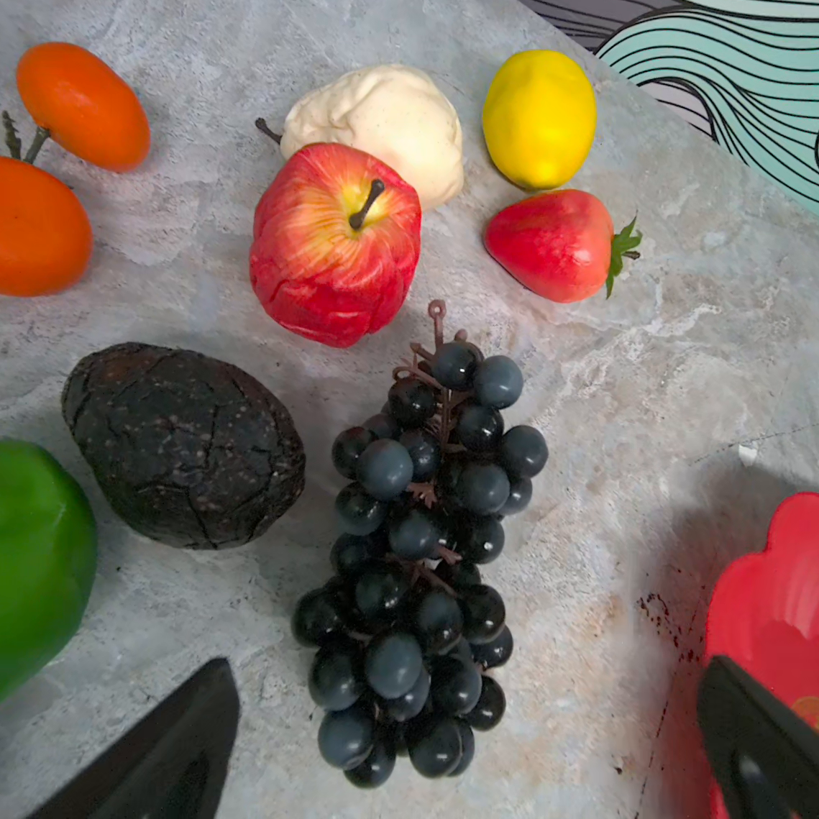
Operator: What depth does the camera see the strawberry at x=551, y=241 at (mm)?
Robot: 263 mm
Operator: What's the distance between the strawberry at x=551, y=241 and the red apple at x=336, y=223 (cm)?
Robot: 13.1 cm
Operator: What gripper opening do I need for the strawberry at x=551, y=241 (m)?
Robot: 0.074 m
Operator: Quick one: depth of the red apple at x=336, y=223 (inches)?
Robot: 6.8 in
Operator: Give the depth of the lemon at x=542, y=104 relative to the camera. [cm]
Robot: 27.8 cm
